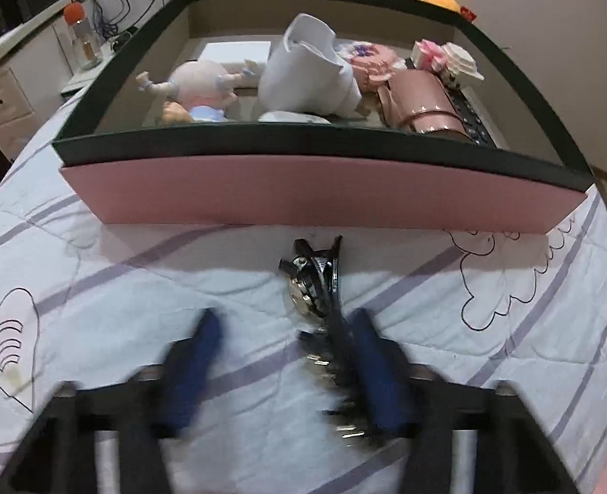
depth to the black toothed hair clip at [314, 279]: 12.2 cm.
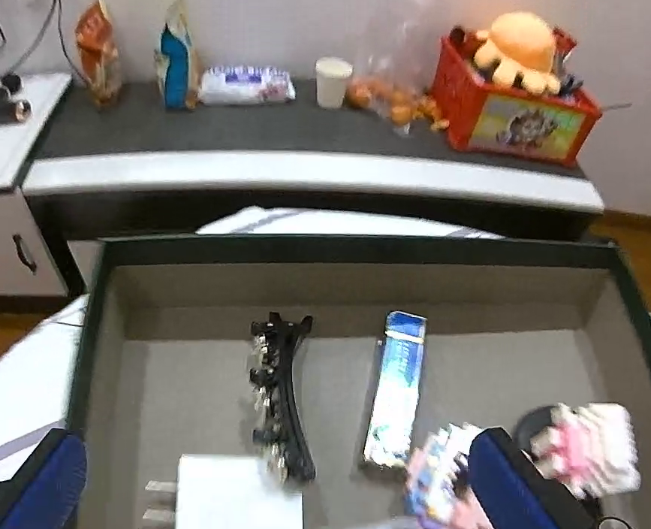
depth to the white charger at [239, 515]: 15.5 cm.
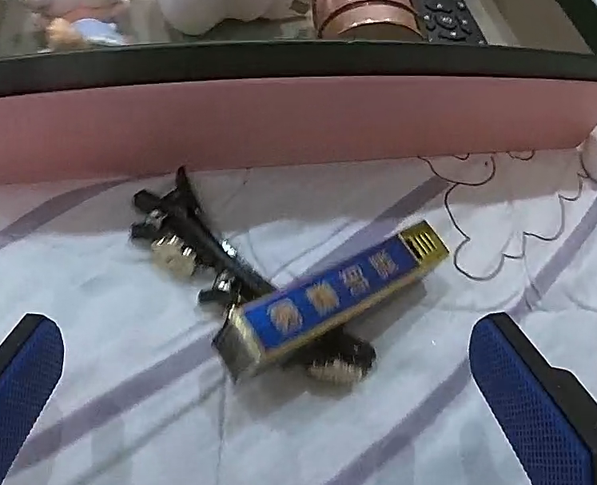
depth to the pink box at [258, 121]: 15.5 cm.
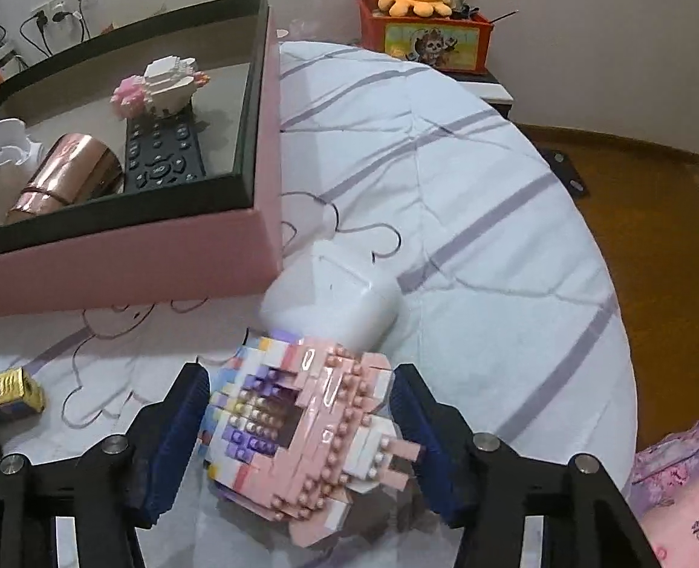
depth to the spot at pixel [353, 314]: 12.0 cm.
